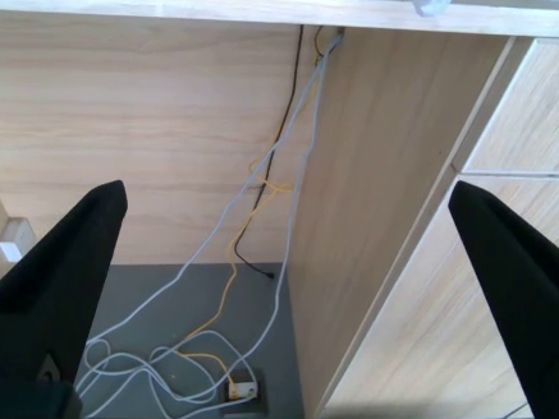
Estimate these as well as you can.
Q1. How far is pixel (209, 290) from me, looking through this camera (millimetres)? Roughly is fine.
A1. Roughly 1125 mm.

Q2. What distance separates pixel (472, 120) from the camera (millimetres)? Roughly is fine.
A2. 370 mm, roughly.

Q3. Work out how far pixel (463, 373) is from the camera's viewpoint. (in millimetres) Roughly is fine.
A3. About 686 mm.

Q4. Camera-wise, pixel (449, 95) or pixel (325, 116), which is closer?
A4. Pixel (449, 95) is closest.

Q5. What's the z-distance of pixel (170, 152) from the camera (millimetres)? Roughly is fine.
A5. Maybe 913 mm.

